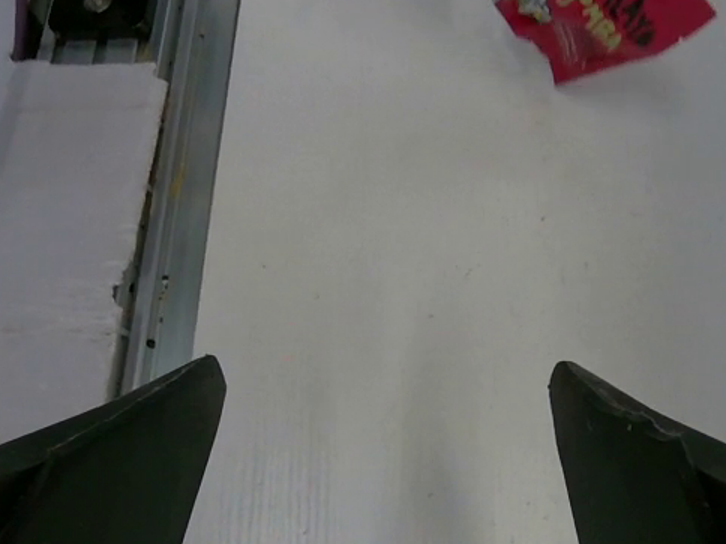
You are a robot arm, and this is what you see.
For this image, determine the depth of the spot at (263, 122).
The spot at (263, 122) is at a depth of 38.8 centimeters.

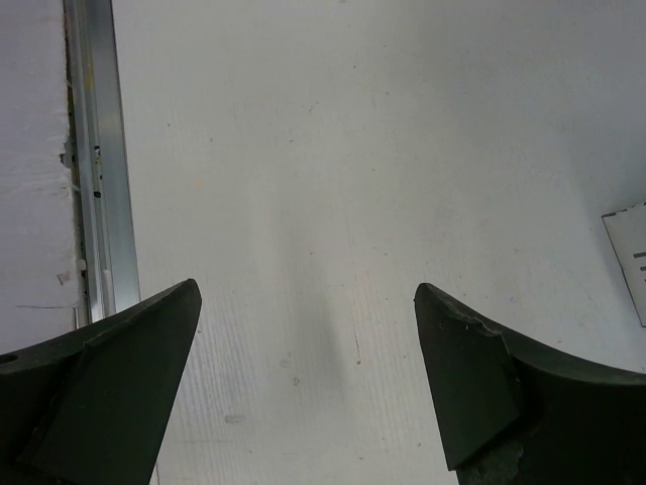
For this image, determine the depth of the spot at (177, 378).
The spot at (177, 378) is at a depth of 12.9 centimeters.

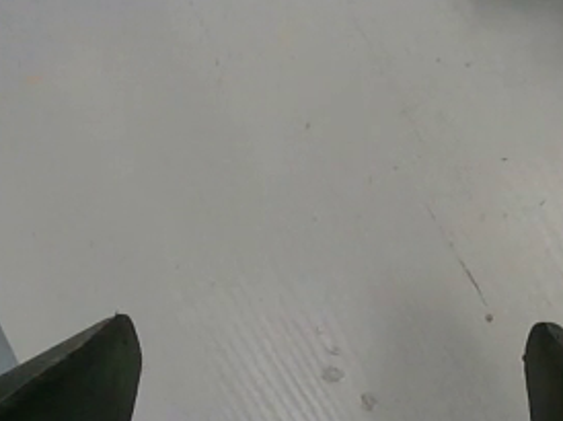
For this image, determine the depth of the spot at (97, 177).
The spot at (97, 177) is at a depth of 29.9 centimeters.

